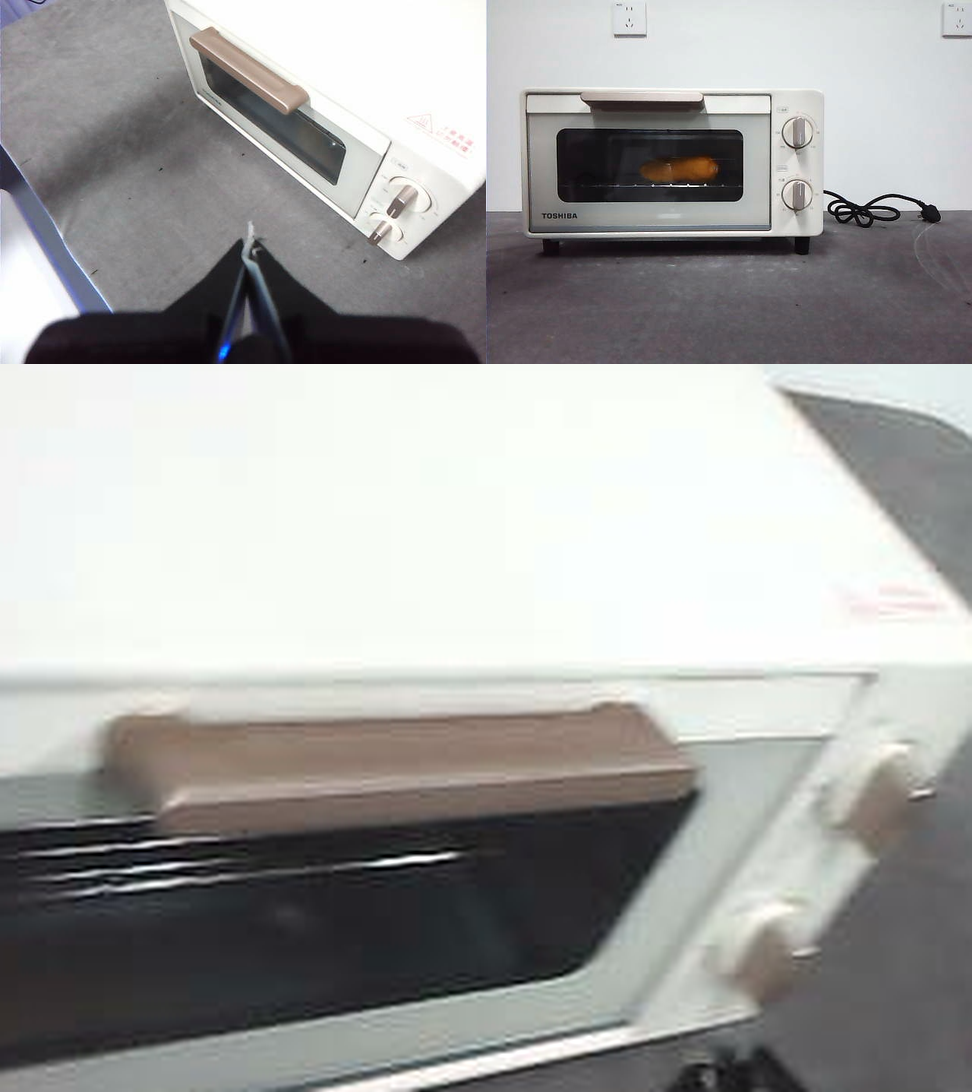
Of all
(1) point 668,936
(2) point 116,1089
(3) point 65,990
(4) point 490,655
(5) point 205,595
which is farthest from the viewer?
(1) point 668,936

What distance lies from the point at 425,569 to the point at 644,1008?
0.211 meters

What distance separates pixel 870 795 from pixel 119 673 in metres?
0.239

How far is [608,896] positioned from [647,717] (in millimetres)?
93

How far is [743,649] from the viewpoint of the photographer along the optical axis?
0.404 metres

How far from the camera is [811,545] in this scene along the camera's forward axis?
0.461 m

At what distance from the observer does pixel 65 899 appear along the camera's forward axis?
36.2 centimetres

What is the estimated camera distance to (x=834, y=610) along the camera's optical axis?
43.7 centimetres

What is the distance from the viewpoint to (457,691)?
357 mm

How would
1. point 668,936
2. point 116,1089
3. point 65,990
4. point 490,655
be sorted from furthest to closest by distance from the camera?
point 668,936, point 116,1089, point 65,990, point 490,655

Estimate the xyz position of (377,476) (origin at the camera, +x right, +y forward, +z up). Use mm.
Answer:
(-25, 394, 59)

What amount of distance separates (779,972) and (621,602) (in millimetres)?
174

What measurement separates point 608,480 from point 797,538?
62 mm

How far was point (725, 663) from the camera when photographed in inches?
15.73

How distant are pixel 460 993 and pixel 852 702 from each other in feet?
0.458

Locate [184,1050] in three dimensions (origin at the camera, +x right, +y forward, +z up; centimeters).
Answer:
(-7.5, 42.8, -8.2)

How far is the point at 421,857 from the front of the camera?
0.414 metres

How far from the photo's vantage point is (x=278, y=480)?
376mm

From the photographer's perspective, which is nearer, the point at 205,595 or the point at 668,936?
the point at 205,595

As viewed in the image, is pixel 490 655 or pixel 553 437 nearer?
pixel 490 655

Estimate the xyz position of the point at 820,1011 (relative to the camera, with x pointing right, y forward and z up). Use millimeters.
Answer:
(131, 632, -113)

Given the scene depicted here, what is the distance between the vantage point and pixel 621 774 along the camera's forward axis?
14.42 inches

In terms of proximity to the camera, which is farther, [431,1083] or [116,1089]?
[431,1083]
